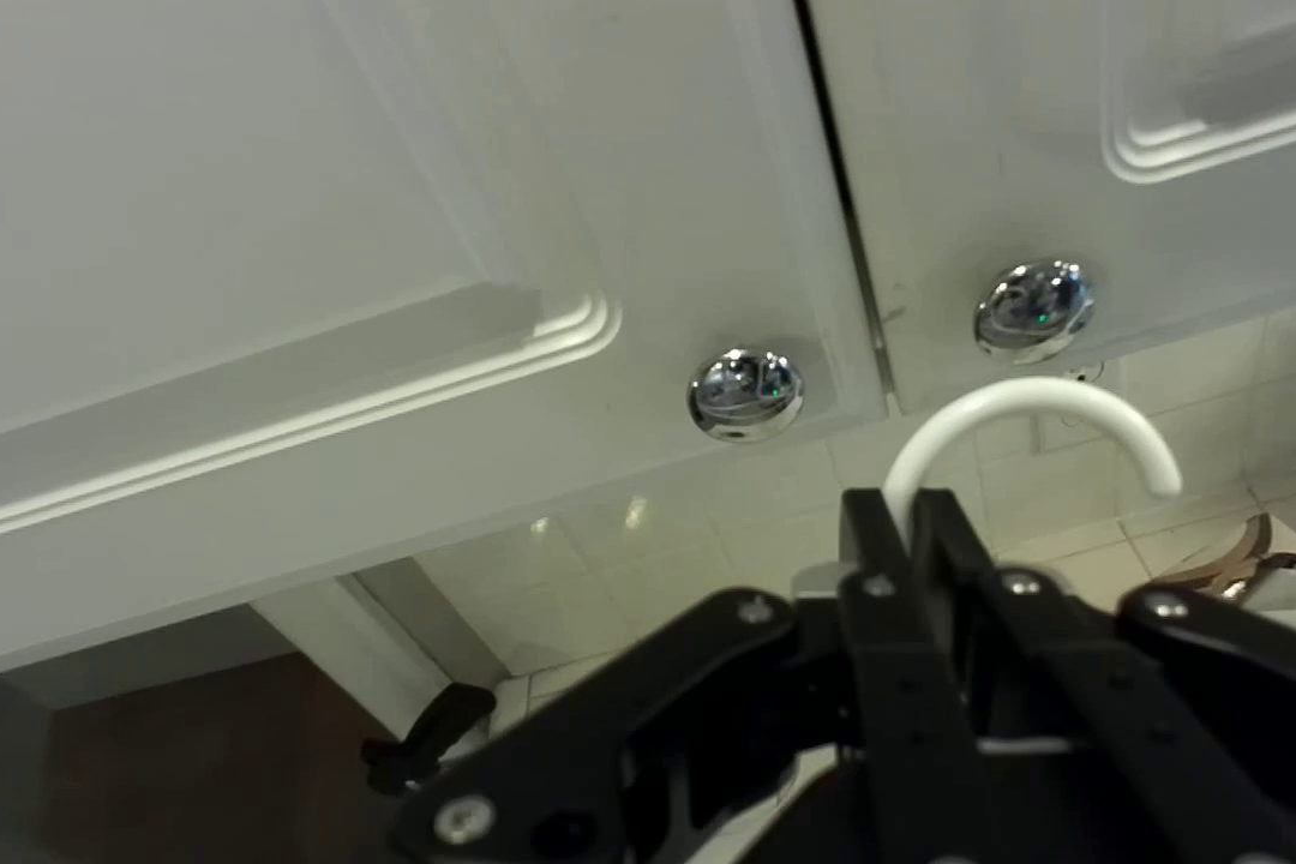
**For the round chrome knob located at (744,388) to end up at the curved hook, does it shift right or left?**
right

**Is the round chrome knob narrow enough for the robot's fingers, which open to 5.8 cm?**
yep

